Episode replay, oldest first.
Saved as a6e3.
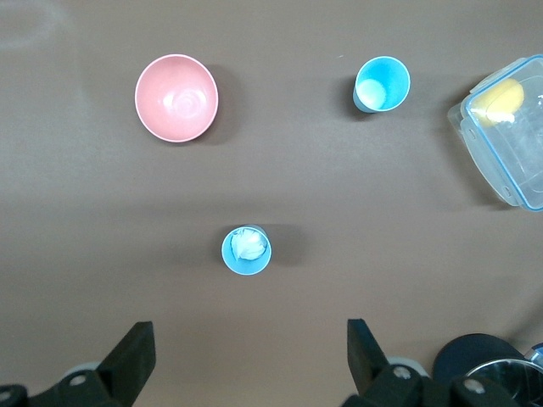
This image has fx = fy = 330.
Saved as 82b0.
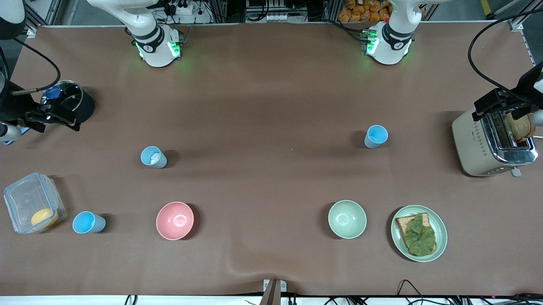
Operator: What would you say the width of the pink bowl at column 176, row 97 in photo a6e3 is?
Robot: Around 13.2 cm, I'd say.
